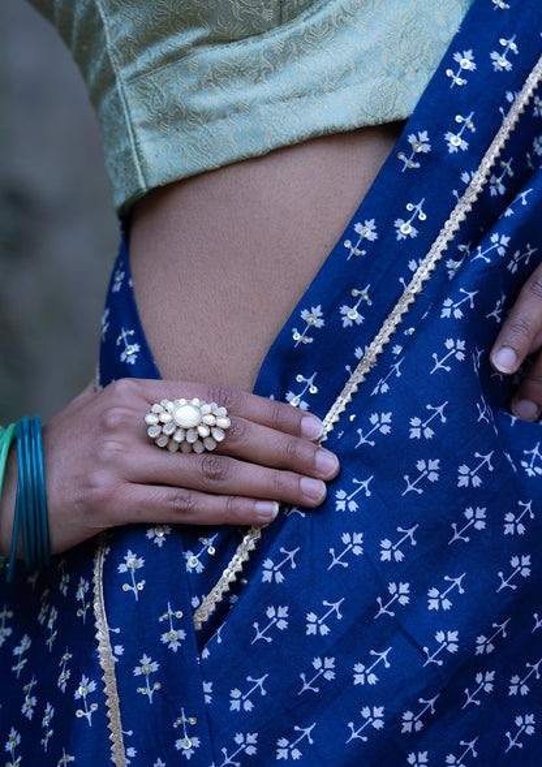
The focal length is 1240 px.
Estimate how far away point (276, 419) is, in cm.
50.7
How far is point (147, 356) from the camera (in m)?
0.534
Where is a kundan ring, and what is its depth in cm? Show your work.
Location: (186, 425)
Endpoints: (145, 422), (228, 426)
Size in pixels = sqrt((228 - 145)**2 + (426 - 422)**2) = 83 px
Real size ~ 3.4 cm
Distance = focal length * real size / size in pixels = 1240 * 3.4 / 83 = 50.8 cm
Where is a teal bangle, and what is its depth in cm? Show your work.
Location: (30, 498)
Endpoints: (25, 416), (31, 571)
Size in pixels = sqrt((31 - 25)**2 + (571 - 416)**2) = 155 px
Real size ~ 6.7 cm
Distance = focal length * real size / size in pixels = 1240 * 6.7 / 155 = 53.6 cm
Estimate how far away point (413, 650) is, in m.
0.490
